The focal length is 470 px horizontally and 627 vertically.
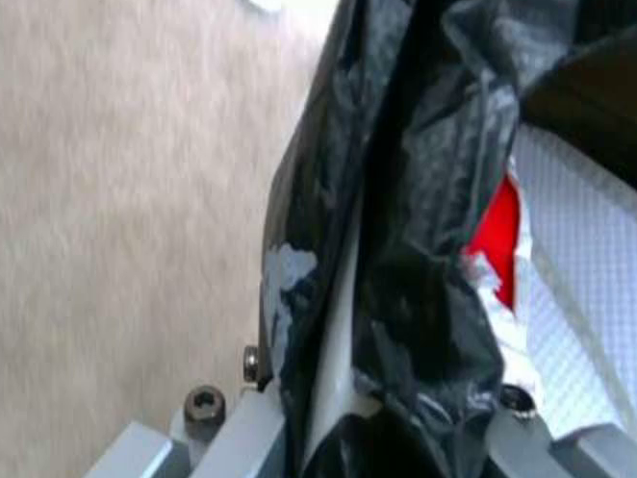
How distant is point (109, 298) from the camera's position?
40.2 centimetres

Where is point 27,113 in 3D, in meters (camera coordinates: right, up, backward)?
(-0.255, 0.083, -0.393)

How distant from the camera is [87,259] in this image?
0.397 m

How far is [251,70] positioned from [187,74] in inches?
4.03

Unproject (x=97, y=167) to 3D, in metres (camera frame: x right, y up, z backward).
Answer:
(-0.207, 0.050, -0.426)

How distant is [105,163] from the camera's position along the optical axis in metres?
0.432

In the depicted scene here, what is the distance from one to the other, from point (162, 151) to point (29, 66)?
0.432ft

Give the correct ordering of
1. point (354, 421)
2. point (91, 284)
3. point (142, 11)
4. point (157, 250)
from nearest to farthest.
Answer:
point (354, 421) → point (91, 284) → point (157, 250) → point (142, 11)

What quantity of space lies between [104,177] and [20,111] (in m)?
0.080

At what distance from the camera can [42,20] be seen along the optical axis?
1.394ft

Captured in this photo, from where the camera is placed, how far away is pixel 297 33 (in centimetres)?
69.7

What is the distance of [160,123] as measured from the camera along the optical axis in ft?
1.596

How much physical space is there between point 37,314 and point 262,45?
0.395m

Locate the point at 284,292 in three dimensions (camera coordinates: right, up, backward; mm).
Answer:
(-7, -8, -92)

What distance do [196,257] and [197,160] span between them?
86 mm

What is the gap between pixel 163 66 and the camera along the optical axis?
1.667ft

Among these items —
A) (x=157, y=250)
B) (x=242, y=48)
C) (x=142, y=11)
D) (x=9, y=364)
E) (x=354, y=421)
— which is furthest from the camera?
(x=242, y=48)

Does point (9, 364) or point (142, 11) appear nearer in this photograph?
point (9, 364)

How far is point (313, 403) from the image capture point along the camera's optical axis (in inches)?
3.66

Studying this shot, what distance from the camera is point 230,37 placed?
593mm

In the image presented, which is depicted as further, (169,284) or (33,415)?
(169,284)

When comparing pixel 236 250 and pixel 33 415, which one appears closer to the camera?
pixel 33 415

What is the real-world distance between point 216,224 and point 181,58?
152 millimetres
